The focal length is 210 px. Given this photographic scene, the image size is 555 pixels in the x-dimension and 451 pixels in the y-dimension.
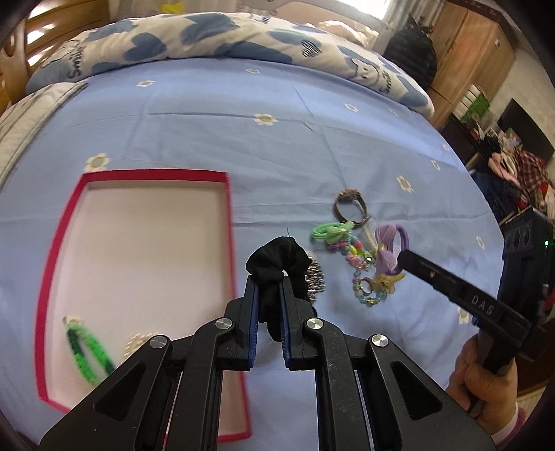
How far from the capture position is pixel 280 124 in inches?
15.29

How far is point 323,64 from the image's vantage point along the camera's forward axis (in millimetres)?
617

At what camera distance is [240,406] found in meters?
0.139

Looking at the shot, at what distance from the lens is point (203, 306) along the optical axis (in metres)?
0.188

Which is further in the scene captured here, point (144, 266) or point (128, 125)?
point (128, 125)

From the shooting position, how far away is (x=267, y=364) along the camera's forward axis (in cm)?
17.0

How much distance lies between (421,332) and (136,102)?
66.0 cm

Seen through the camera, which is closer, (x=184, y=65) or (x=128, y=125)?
(x=128, y=125)

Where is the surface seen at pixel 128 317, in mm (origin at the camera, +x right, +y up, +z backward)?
(-133, -85, -160)

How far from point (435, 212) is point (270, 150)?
15.35 inches

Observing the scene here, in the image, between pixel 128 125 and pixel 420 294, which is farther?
pixel 128 125

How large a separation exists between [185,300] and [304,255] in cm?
12.6

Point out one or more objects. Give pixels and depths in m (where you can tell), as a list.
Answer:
- pearl bracelet [136, 344]
- green tie [331, 231]
- green bracelet [86, 350]
- sheet [312, 145]: 0.372 m

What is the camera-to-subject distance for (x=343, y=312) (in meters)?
0.216

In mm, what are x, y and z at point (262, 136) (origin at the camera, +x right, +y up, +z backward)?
(-9, 163, -353)

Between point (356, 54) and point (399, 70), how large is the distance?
0.354 meters

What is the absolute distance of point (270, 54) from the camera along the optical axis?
0.569 m

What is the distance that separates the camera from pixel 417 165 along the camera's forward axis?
18.53 inches
